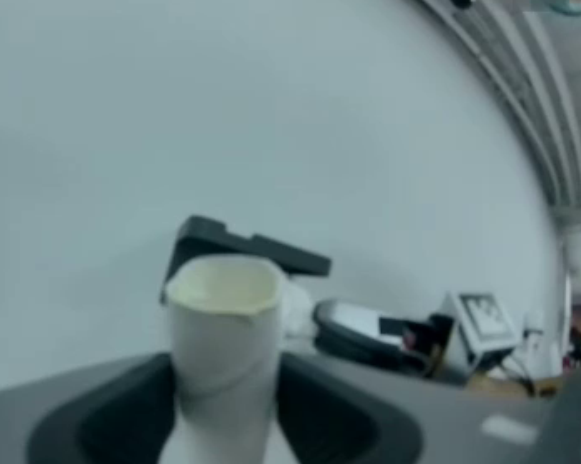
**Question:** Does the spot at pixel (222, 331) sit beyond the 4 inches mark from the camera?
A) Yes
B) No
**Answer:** B

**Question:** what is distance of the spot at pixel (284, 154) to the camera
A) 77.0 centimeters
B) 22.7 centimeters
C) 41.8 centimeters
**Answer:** C

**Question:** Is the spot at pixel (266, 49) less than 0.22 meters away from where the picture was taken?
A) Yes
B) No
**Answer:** B

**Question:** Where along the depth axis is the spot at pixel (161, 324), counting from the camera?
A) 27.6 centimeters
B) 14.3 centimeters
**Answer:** A

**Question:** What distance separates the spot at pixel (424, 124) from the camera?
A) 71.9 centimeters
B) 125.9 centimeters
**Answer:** A

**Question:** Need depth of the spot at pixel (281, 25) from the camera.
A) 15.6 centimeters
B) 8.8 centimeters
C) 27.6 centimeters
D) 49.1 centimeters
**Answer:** D

